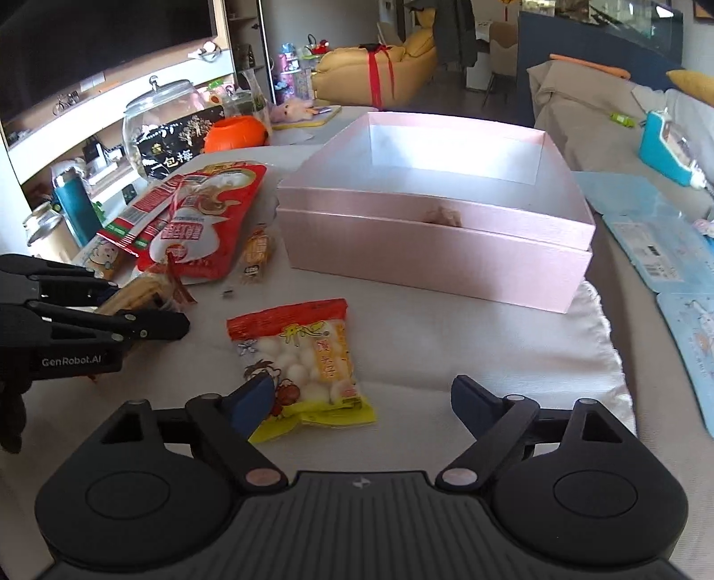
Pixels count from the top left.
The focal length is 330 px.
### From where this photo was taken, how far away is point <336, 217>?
0.204 m

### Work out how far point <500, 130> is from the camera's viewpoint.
0.291 m

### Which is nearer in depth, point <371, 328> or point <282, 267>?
Point <371, 328>

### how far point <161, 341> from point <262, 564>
0.209 m

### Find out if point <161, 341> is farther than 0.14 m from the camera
Yes

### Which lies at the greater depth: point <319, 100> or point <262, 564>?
Point <319, 100>

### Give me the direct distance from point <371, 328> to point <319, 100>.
1.896 m

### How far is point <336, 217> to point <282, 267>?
0.068 m

